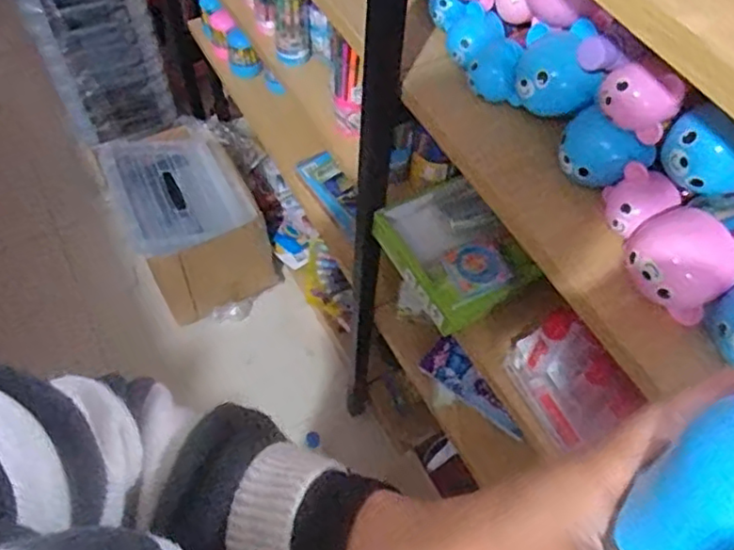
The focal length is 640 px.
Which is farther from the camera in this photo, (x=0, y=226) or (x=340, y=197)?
(x=0, y=226)

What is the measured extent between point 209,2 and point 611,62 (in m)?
1.03

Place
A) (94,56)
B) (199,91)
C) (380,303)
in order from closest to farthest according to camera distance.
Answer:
(380,303), (94,56), (199,91)

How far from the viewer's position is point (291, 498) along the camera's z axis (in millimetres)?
287

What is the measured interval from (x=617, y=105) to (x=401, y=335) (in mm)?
605

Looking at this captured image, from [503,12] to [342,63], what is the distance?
267mm

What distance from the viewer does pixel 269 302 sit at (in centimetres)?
151.3

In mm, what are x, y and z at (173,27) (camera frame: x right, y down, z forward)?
(-455, -581, 1510)

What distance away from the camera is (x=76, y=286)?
5.886 feet

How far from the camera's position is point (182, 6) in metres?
1.47

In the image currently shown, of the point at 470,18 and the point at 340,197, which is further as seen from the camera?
the point at 340,197

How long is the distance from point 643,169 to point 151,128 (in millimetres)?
1262

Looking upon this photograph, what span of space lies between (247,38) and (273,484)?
3.722ft

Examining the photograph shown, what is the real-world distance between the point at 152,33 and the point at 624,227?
1.18 m

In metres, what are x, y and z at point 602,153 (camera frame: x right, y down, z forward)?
(0.214, -0.110, 0.583)

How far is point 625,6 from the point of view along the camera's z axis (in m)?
0.41

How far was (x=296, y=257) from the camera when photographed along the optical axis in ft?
4.75

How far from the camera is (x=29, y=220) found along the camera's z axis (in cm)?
176.6

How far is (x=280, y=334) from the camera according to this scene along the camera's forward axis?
4.877ft

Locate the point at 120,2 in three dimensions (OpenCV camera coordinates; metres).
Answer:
(-0.481, -0.532, 1.255)

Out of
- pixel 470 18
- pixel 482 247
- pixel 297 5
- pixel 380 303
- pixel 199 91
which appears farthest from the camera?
pixel 199 91

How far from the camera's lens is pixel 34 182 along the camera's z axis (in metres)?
1.71

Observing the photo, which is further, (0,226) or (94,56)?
(0,226)
